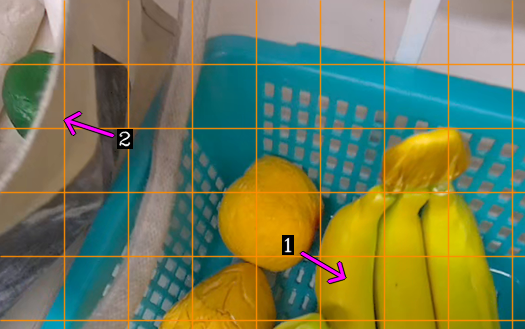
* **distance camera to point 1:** 261 mm.
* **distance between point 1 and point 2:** 175 mm.
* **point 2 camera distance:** 147 mm.
